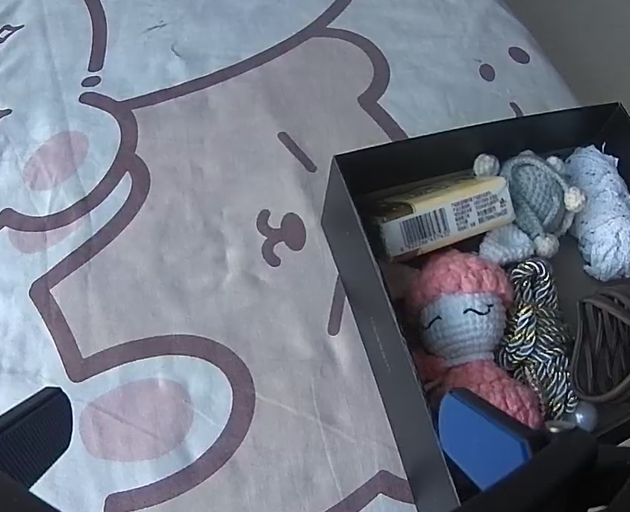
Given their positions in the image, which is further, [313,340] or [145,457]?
[313,340]

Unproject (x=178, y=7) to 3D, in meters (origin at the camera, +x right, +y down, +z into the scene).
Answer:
(-0.107, -0.202, 0.409)

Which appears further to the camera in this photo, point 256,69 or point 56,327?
point 256,69

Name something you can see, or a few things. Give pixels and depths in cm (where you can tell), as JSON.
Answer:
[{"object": "pink crochet doll", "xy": [463, 316], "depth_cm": 26.1}, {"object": "cartoon-print sheet", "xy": [32, 136], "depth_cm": 34.8}, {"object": "black open box", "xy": [361, 257], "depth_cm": 26.6}, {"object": "yellow barcoded packet", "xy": [444, 214], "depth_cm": 27.6}, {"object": "grey knitted toy", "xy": [533, 196], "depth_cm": 29.2}, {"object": "striped cord", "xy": [537, 324]}]

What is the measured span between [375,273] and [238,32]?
0.807ft

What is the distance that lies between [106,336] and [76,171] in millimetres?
117

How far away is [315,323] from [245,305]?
40 millimetres

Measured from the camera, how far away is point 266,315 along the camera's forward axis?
307mm

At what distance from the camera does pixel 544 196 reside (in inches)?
11.50

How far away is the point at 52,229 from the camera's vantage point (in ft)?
1.046

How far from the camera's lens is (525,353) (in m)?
0.269

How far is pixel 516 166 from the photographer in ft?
0.976

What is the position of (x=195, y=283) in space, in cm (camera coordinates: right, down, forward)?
(-6.8, 1.6, 31.1)

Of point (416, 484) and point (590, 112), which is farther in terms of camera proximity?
point (590, 112)

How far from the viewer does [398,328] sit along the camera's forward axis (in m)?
0.239

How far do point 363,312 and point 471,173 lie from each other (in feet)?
0.377

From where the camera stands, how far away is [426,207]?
0.898ft

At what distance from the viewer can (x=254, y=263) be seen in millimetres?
320
